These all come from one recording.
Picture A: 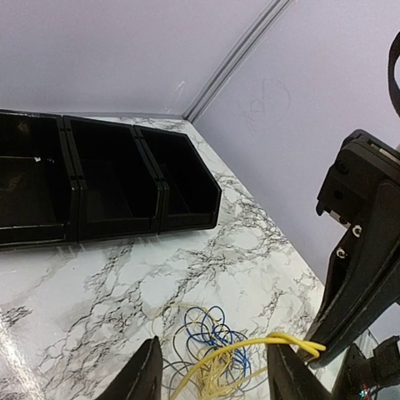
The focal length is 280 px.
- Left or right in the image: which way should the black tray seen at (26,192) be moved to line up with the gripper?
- right
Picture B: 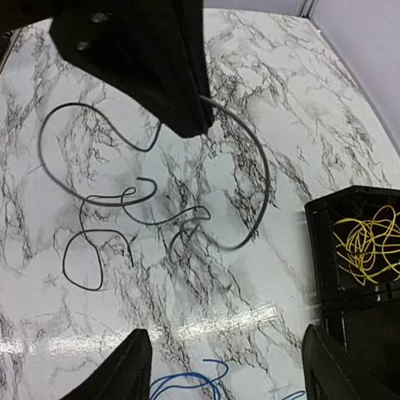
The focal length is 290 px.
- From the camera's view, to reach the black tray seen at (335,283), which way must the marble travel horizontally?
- right
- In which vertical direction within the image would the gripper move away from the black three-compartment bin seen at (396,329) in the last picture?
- up
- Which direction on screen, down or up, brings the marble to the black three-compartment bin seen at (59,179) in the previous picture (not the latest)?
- up
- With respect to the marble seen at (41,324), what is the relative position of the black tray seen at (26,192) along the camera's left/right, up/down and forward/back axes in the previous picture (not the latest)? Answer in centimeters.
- 7.1 cm left; 14.3 cm up; 8.2 cm forward
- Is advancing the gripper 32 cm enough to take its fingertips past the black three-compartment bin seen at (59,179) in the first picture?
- yes
